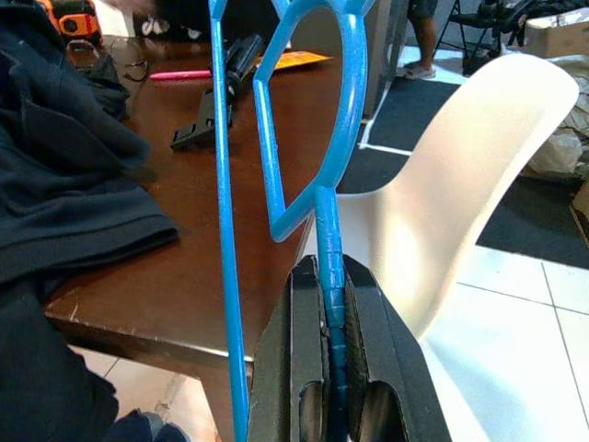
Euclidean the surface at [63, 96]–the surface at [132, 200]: 13.0 cm
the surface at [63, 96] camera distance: 34.0 cm
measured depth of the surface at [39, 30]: 37.3 cm
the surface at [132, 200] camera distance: 30.4 cm
